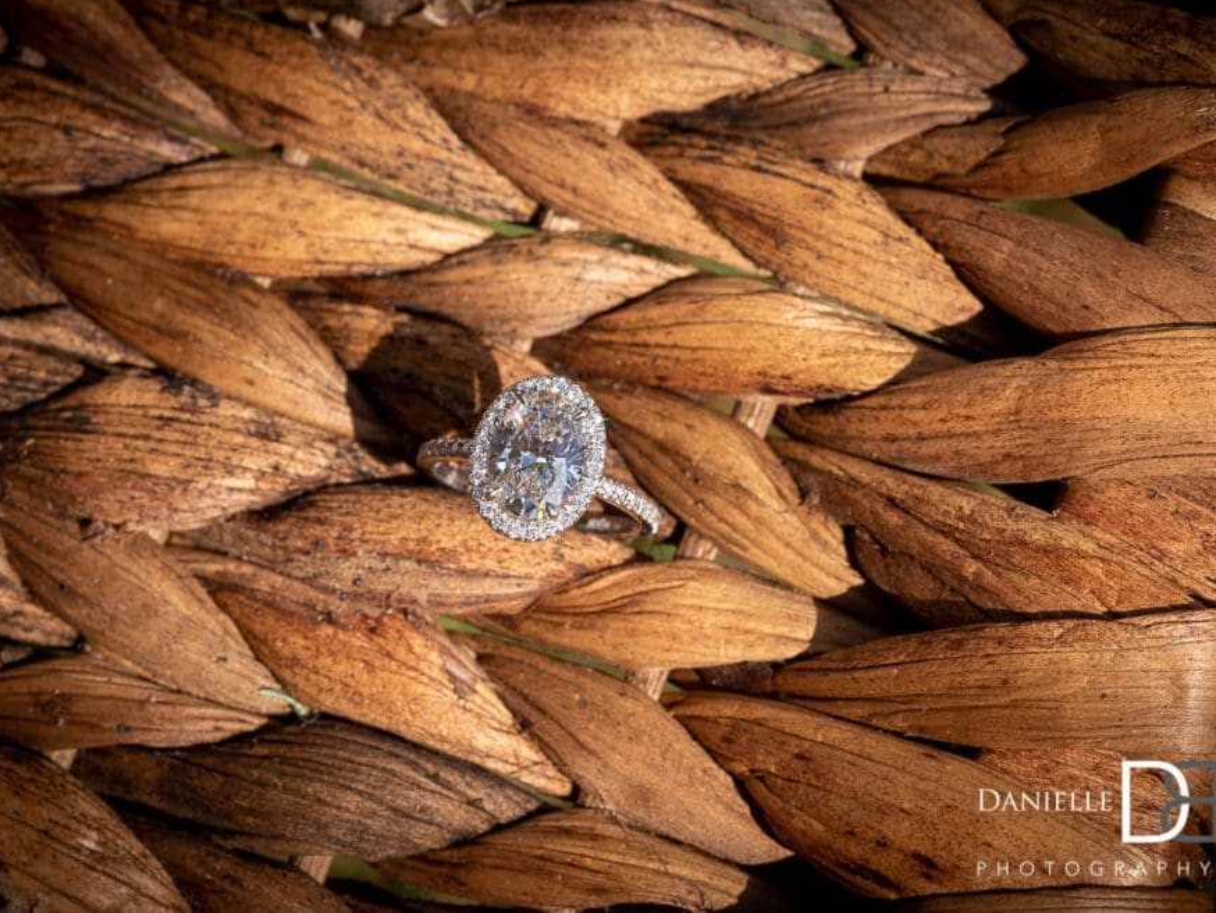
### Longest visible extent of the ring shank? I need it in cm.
Roughly 2.0 centimetres.

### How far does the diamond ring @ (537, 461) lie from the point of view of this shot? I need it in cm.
13.0 centimetres, roughly.

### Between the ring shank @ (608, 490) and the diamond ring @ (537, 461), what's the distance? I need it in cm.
I'd say 0.7 centimetres.

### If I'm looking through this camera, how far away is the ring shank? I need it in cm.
13.4 centimetres from the camera.

